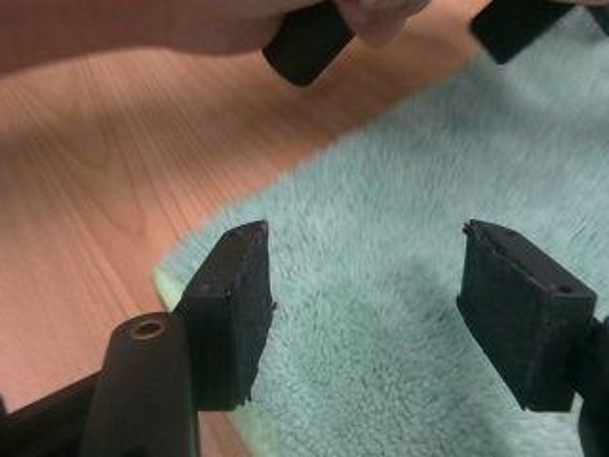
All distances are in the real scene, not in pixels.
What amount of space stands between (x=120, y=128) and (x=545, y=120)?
17.6cm

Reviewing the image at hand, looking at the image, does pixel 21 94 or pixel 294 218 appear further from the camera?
pixel 21 94

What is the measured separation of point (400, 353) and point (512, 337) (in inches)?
1.76

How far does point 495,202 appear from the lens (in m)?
0.138

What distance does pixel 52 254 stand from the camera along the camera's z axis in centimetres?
14.8

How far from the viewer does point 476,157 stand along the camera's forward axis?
15.1 centimetres

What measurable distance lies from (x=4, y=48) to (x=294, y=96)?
10.1 centimetres

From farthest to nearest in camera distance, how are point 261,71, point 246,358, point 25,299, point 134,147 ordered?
1. point 261,71
2. point 134,147
3. point 25,299
4. point 246,358

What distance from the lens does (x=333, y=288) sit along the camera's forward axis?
128 millimetres

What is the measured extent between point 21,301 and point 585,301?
0.512 ft

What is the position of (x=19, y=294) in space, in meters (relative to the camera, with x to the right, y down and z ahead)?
(-0.092, 0.021, 0.141)

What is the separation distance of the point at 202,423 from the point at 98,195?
97 mm

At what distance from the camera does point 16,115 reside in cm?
19.6

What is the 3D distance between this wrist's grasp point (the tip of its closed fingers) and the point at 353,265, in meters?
0.021

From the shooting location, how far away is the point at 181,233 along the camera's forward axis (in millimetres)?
147

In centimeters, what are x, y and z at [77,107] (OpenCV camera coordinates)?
(-10.3, -5.5, 19.4)

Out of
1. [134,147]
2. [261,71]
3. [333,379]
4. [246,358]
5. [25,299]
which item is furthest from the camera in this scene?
[261,71]

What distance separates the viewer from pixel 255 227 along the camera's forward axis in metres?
0.097

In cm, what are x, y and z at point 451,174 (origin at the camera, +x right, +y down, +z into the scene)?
(5.4, -2.0, 14.8)

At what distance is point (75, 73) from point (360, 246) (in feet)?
0.564

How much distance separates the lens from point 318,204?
0.147 meters

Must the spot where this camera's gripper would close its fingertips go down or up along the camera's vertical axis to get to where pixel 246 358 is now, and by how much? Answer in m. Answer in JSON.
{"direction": "down", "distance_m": 0.018}

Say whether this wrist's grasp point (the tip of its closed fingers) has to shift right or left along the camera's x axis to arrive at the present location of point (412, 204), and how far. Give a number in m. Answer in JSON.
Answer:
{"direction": "right", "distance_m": 0.021}

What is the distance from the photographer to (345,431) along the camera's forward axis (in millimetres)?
105

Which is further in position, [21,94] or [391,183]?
[21,94]

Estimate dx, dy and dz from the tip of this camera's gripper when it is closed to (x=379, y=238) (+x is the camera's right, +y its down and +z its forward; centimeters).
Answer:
(0.9, -0.3, 2.4)

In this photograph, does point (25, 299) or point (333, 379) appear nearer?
point (333, 379)
